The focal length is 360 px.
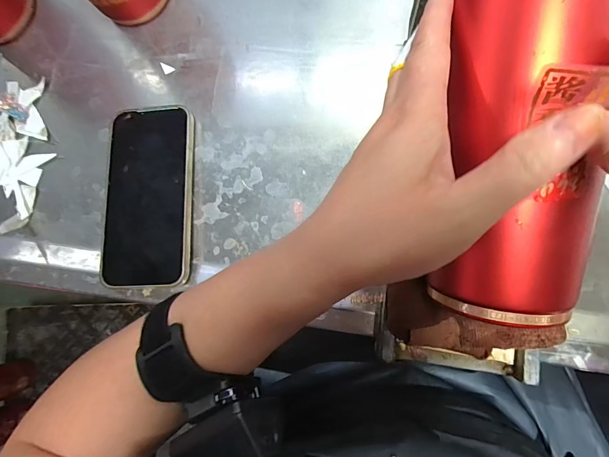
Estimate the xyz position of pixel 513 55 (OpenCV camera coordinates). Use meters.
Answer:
(0.101, -0.084, 0.172)

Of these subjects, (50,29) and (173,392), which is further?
(50,29)

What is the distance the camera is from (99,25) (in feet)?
1.16

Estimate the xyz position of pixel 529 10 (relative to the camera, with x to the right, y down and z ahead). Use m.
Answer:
(0.105, -0.102, 0.166)

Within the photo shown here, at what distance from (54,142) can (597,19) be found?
16.16 inches

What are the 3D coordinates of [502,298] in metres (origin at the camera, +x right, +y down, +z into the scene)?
(0.104, 0.037, 0.188)

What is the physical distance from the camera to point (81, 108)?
338 mm

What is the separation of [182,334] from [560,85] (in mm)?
209

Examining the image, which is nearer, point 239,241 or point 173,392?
point 173,392

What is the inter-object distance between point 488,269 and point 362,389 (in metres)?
0.16

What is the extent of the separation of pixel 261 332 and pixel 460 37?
0.18 meters

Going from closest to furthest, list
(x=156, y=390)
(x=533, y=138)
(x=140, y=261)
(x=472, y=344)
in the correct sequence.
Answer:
(x=533, y=138)
(x=156, y=390)
(x=472, y=344)
(x=140, y=261)

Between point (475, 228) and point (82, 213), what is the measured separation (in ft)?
1.06

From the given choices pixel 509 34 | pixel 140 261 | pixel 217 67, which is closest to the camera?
pixel 509 34

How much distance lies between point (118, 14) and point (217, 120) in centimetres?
14.0

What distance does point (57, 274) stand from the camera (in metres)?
0.31

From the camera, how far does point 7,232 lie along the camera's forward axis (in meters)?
0.32

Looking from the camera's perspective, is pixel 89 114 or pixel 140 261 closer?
pixel 140 261

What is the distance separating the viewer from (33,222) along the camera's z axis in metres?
0.33

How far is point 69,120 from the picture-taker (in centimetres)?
33.7

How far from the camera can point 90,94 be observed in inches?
13.48

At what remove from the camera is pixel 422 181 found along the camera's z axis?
0.15m

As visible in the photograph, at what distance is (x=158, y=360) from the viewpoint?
0.634 ft
